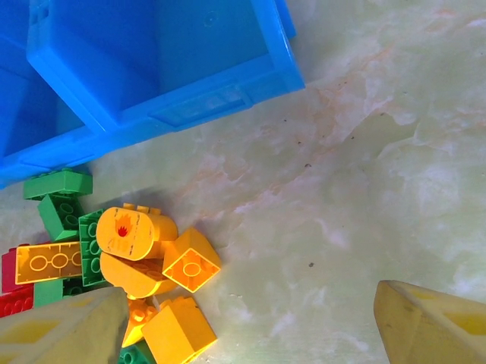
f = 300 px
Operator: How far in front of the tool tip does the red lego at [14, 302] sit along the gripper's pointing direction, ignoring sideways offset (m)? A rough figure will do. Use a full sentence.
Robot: The fingertips would come level with the red lego at [14, 302] after a forward move of 0.15 m.
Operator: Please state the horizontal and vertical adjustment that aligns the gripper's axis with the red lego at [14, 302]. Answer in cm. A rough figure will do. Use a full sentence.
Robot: To line the gripper up with the red lego at [14, 302] in its own frame, it should move 23 cm to the left and 16 cm down.
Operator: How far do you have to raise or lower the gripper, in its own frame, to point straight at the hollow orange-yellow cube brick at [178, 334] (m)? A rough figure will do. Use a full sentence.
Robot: The up/down move of the end effector in its own frame that lines it up with the hollow orange-yellow cube brick at [178, 334] is 0.11 m down.
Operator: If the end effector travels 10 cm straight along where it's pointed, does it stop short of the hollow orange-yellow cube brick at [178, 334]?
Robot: Nope.
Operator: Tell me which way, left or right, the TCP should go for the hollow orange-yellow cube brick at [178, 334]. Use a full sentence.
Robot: To line up with the hollow orange-yellow cube brick at [178, 334], the gripper must shift left.
